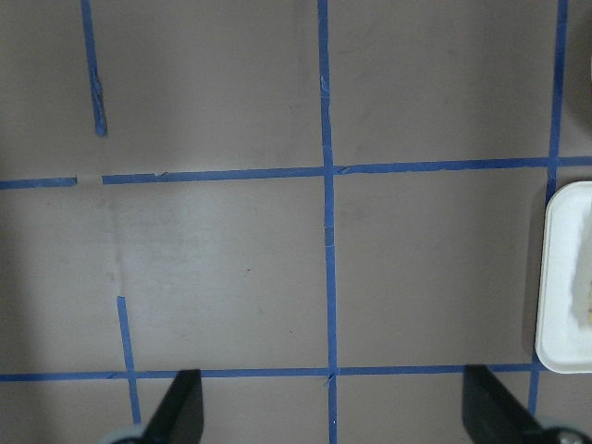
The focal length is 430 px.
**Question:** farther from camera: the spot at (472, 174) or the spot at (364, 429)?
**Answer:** the spot at (364, 429)

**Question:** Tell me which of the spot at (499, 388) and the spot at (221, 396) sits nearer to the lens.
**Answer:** the spot at (499, 388)

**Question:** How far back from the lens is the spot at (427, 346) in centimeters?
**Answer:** 50.3 cm

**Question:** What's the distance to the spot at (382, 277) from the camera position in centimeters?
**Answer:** 48.7 cm

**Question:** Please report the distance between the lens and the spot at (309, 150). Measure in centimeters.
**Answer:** 46.1 cm

